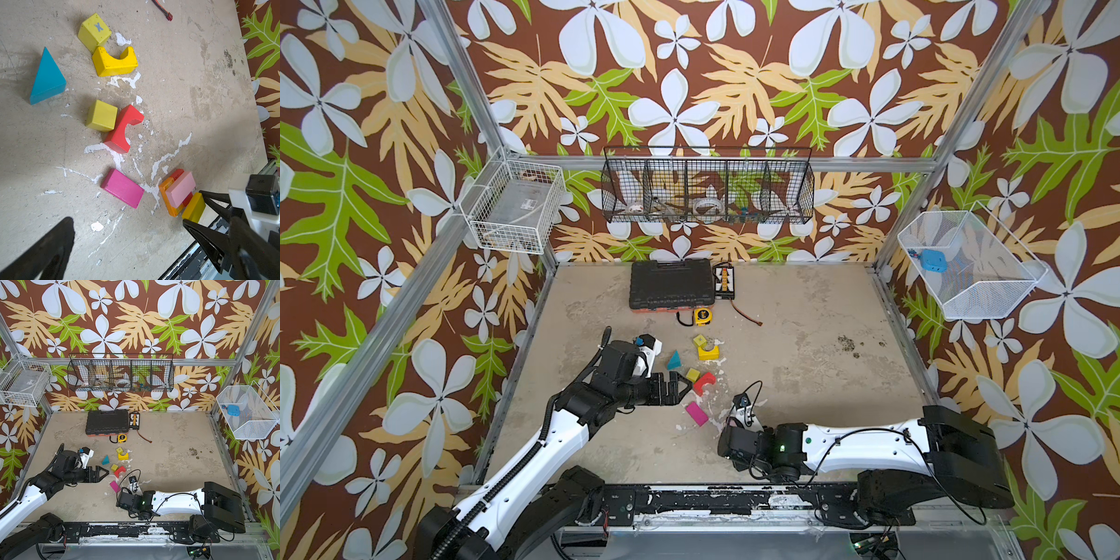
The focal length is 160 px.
Looking at the image, is the tower at (178, 191) situated on the gripper's left or right? Answer: Right, no doubt.
Suppose you drive the end effector forward by 29 centimeters. Would you still come up short of the tower at (178, 191)? Answer: nope
